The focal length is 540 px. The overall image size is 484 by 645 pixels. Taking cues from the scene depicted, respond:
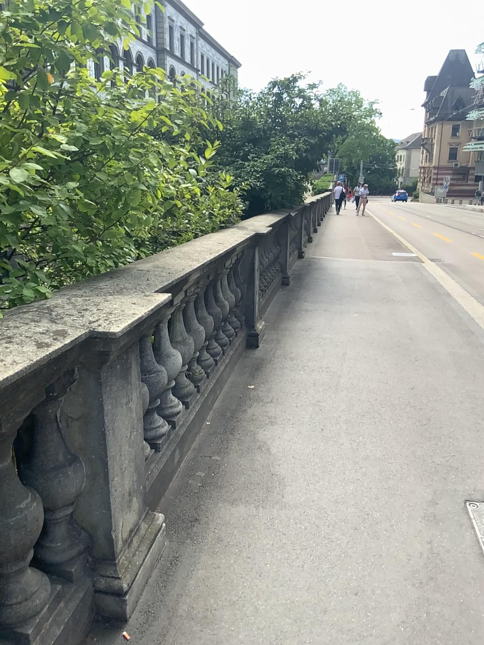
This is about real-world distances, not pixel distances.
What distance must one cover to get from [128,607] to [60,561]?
0.36 meters

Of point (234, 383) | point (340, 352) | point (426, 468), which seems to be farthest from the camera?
point (340, 352)

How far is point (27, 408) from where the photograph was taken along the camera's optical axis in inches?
55.4

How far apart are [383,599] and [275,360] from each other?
98.6 inches

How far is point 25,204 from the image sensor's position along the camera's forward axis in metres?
1.84

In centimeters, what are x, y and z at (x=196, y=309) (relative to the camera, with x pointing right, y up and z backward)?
(-27, 3, -328)

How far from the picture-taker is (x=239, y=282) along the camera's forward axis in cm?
448

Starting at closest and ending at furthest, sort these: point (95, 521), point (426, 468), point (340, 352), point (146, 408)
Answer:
point (95, 521), point (146, 408), point (426, 468), point (340, 352)

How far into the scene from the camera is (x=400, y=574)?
2061mm

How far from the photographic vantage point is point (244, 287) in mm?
4648

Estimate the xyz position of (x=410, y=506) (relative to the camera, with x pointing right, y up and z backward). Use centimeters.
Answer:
(79, -89, -250)

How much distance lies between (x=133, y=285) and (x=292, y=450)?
1.46 metres

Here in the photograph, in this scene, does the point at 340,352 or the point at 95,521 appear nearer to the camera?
the point at 95,521

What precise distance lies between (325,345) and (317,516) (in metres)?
2.44

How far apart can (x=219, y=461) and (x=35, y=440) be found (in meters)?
1.36

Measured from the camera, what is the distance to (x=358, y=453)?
2.95 m

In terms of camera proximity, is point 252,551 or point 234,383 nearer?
point 252,551

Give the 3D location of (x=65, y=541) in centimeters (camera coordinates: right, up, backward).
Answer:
(-55, -71, -169)

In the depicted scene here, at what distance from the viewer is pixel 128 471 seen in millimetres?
1894

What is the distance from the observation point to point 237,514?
239 cm

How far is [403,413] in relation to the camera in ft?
11.4

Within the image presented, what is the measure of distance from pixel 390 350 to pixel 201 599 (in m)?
3.14
